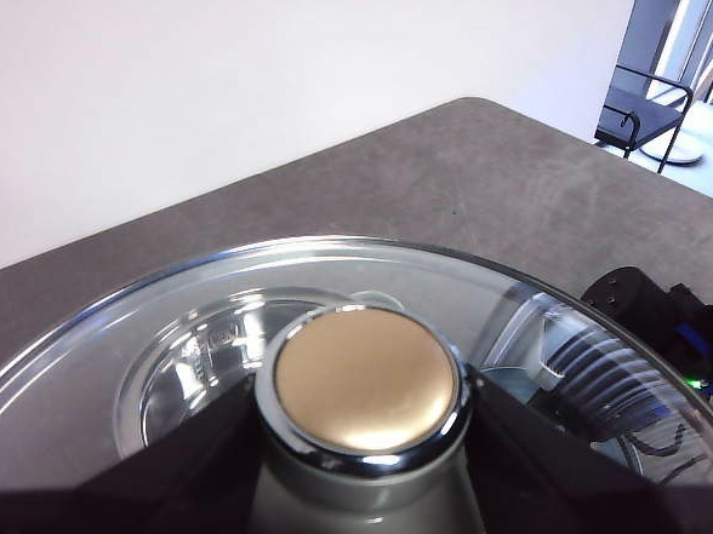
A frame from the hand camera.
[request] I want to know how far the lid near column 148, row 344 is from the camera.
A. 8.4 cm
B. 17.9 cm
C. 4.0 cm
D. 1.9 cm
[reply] B
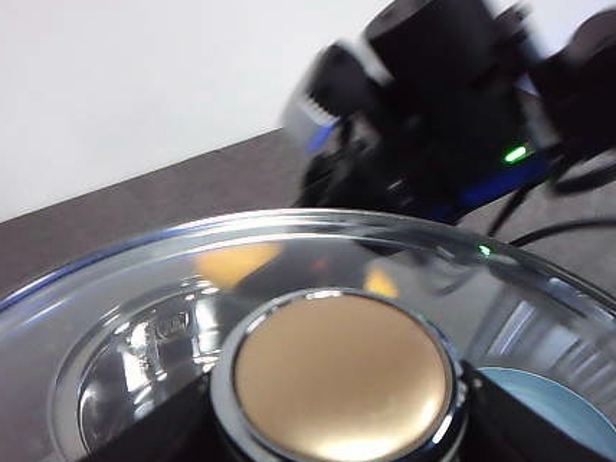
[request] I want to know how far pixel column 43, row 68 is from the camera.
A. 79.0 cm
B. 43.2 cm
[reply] A
